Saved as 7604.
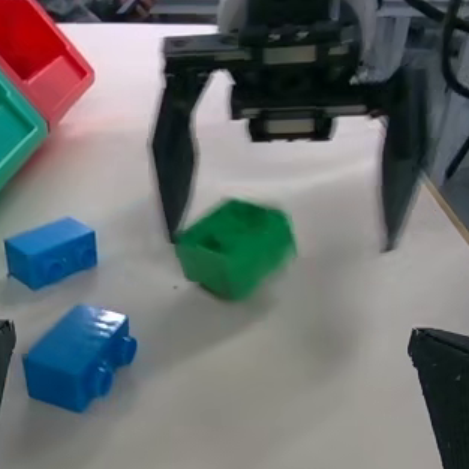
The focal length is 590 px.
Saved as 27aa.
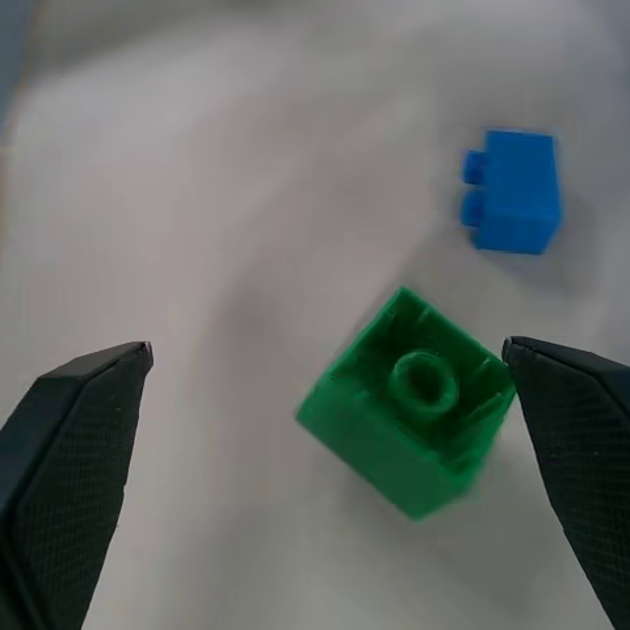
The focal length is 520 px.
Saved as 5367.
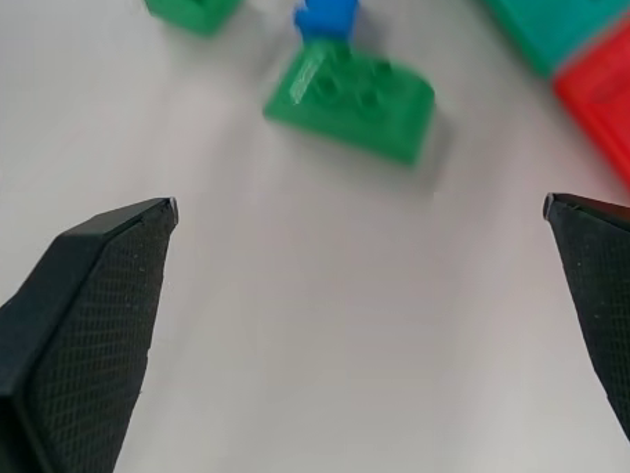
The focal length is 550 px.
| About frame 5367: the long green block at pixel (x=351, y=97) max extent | 59mm |
